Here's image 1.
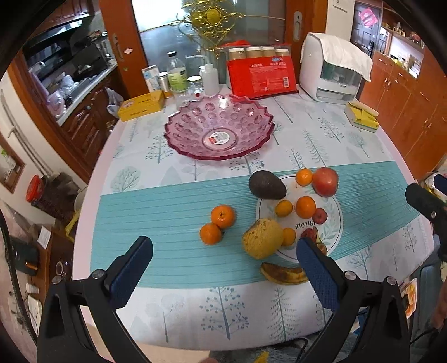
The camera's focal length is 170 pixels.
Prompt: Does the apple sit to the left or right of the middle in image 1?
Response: right

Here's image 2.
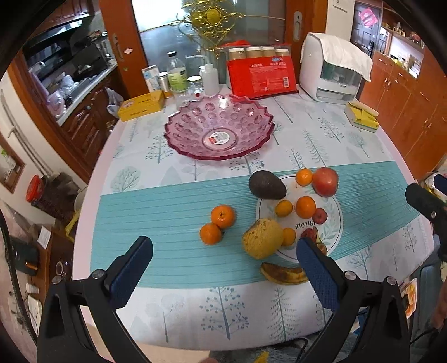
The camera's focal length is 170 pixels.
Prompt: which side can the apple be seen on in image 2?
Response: right

